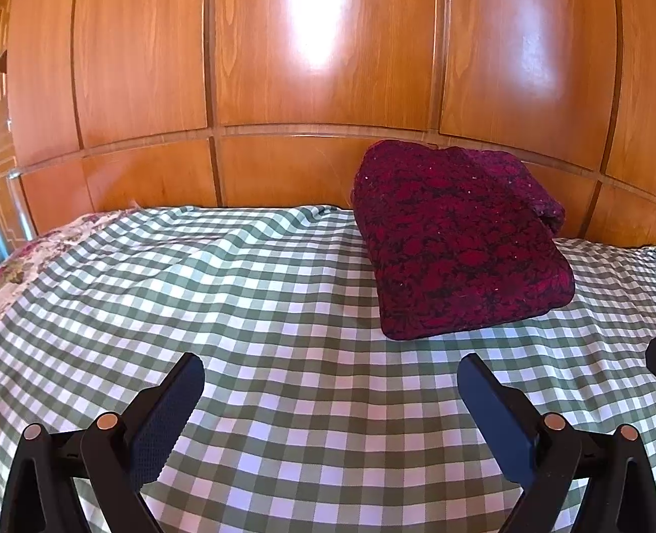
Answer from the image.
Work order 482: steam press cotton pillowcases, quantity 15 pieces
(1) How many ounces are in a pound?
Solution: There are 16 ounces in a pound.
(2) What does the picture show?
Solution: A folded dark red patterned cloth lies on a green and white checked cover in front of glossy wooden panels, with black gripper jaws at the lower edge.
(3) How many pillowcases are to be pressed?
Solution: The work order lists 15 pieces.
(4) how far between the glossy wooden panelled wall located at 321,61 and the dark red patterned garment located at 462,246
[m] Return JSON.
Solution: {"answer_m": 0.380}
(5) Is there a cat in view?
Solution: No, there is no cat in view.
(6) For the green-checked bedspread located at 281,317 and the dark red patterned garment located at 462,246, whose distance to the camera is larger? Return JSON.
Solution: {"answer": "green-checked bedspread"}
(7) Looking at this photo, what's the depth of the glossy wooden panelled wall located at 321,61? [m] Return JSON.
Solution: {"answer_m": 0.430}
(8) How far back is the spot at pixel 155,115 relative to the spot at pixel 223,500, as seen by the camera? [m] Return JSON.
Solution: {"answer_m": 0.338}
